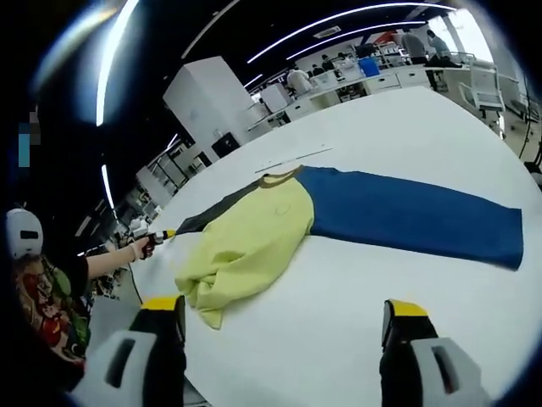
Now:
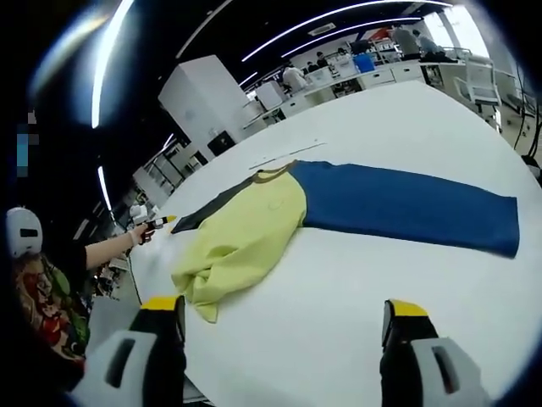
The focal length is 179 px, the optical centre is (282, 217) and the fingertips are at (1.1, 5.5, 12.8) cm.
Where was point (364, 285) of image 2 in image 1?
[369, 294]
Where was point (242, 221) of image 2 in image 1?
[248, 226]
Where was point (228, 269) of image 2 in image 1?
[234, 275]
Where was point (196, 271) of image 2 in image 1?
[201, 277]
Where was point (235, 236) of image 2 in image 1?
[241, 240]
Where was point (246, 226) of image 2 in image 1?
[252, 232]
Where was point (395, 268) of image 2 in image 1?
[399, 278]
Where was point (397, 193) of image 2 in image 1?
[404, 203]
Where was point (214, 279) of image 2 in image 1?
[219, 286]
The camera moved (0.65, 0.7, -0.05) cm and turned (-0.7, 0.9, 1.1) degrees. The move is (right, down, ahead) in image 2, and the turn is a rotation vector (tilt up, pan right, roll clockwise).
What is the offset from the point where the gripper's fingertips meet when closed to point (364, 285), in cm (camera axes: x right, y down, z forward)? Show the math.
In image 1: (369, 294)
Lens distortion: too large to triangulate
Estimated depth ≈ 15.1 cm
Right of the camera ≈ 8.0 cm
Down from the camera ≈ 6.6 cm
From the fingertips = (right, down, depth) - fingertips = (8.0, 6.6, 15.1) - (1.1, 5.5, 12.8) = (6.9, 1.1, 2.3) cm
Between the fingers? no
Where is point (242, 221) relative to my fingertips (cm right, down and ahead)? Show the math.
In image 1: (248, 226)
Lens distortion: small
Corrected for the turn = (248, 226) rotated by (0.7, -0.9, -1.1) degrees = (245, 225)
Shift in y = 225 - 221 = 4 px, too small to triangulate
Estimated depth ≈ 35.0 cm
Right of the camera = (x - centre x) * depth / focal length = (242 - 282) * 35.0 / 179 = -7.8 cm
Down from the camera = (y - centre y) * depth / focal length = (221 - 217) * 35.0 / 179 = 0.8 cm
From the fingertips = (right, down, depth) - fingertips = (-7.8, 0.8, 35.0) - (1.1, 5.5, 12.8) = (-8.9, -4.7, 22.2) cm
Between the fingers? no
